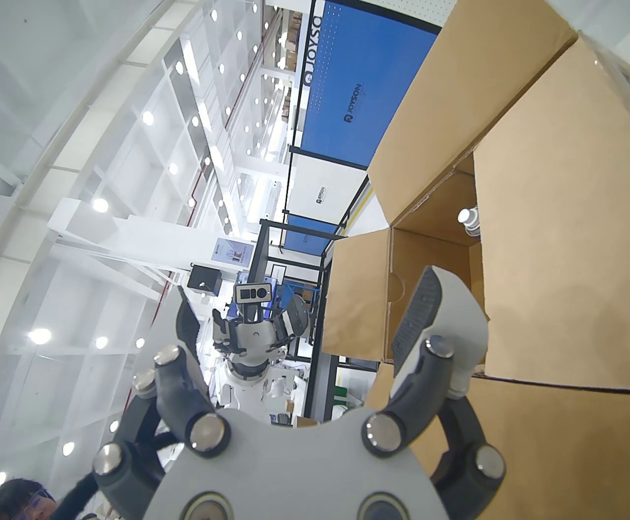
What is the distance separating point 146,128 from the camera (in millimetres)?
3696

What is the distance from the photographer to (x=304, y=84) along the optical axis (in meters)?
2.12

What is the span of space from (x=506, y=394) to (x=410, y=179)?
0.28m

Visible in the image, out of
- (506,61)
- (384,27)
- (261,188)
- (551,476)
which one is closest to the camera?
(551,476)

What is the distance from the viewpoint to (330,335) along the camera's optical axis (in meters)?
0.40

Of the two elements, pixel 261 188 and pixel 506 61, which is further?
pixel 261 188

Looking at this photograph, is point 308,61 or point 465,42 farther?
point 308,61

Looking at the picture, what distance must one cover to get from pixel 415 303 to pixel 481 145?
21.7cm

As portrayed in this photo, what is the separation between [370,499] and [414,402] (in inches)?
0.93

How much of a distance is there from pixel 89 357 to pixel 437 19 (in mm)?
5580

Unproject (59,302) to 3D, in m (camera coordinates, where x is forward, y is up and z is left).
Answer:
(2.972, -0.485, 3.246)

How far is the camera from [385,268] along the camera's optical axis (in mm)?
384

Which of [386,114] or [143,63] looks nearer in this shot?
[386,114]

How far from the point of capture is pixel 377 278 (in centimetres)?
38.6

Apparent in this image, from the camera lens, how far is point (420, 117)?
28.4 centimetres

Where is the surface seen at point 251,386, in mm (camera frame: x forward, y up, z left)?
(395, -204, 92)

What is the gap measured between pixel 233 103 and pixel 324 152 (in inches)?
159.47

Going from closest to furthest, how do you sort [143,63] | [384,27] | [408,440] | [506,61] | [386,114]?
[408,440] < [506,61] < [384,27] < [386,114] < [143,63]

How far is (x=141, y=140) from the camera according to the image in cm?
374.8

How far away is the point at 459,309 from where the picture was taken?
7.5 cm

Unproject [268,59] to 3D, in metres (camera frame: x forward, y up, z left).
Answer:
(5.713, 5.230, 0.978)

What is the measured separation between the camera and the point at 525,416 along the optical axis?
127 millimetres

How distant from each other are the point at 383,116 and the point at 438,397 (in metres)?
2.73
